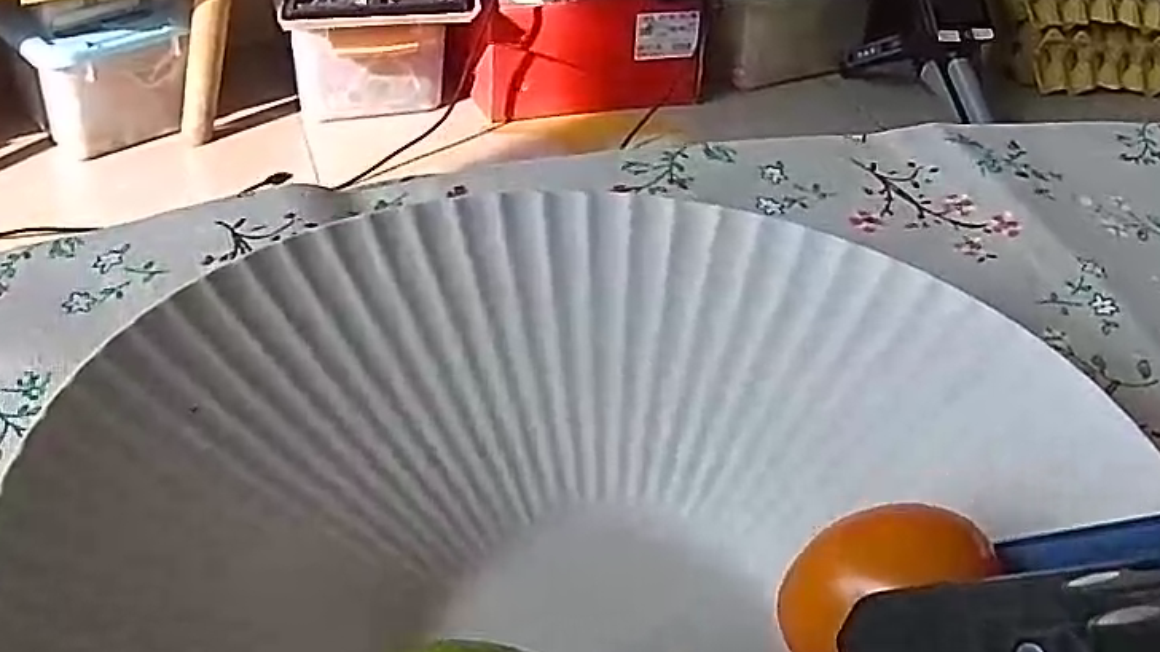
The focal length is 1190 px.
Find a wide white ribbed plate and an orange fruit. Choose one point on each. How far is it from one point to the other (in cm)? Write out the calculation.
Wide white ribbed plate: pixel (569, 426), depth ≈ 23.8 cm
Orange fruit: pixel (905, 541), depth ≈ 16.9 cm
Offset in the image plane ≈ 4.9 cm
Depth offset = 23.8 − 16.9 = 6.9 cm
Straight-line distance = √(offset in the image plane² + depth offset²) = √(4.9² + 6.9²) = 8.5 cm
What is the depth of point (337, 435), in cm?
22.4
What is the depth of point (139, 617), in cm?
17.9
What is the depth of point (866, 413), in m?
0.23
